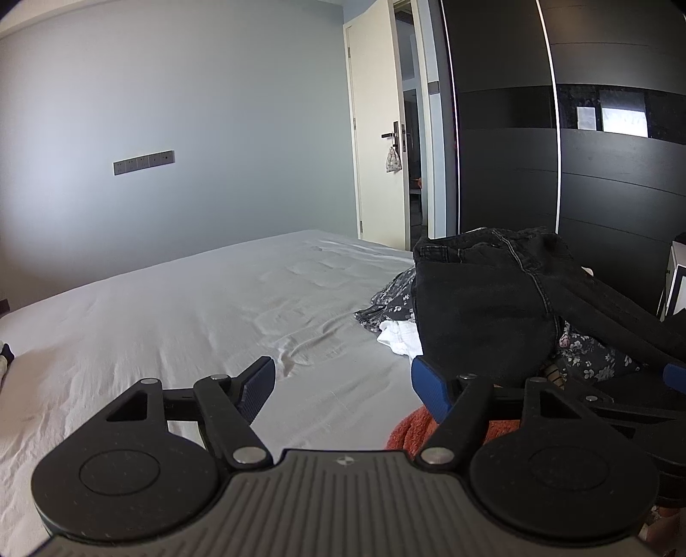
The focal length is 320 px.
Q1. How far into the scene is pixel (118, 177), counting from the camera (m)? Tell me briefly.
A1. Maybe 1.57 m.

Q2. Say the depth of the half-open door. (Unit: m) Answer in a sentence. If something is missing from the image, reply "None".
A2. Its depth is about 2.09 m.

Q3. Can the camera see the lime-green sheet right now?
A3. no

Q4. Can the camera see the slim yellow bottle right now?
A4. no

